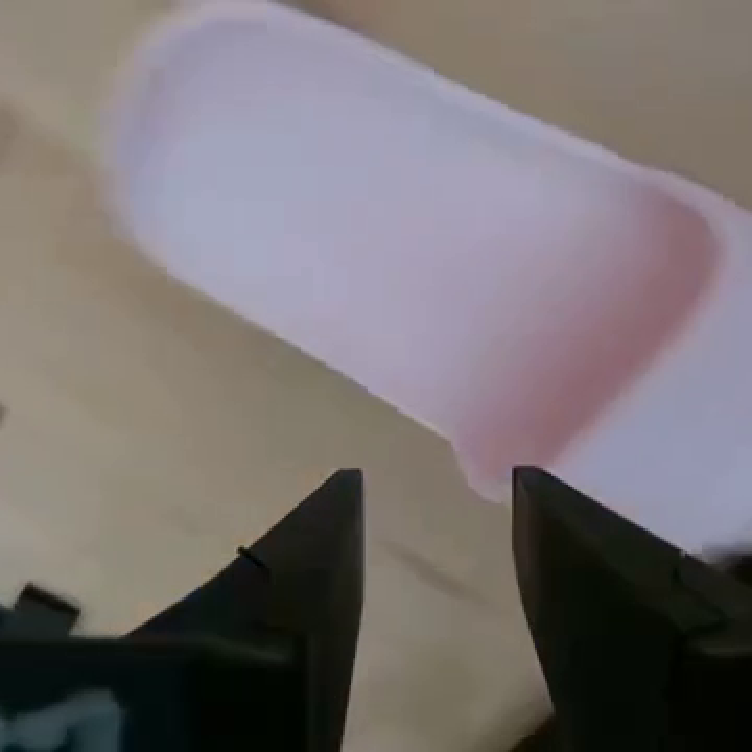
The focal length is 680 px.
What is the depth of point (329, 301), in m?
0.23
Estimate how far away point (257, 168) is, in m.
0.21
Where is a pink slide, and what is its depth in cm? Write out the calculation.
Position in the image: (633, 343)
Opposite edges: (462, 463), (601, 148)
Span in the image = √((601 - 462)² + (463 - 148)²) = 344 px
Actual span ≈ 11.7 cm
Depth = focal length · actual span / span in the image = 680 · 11.7 / 344 = 23.1 cm
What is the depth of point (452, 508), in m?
0.26
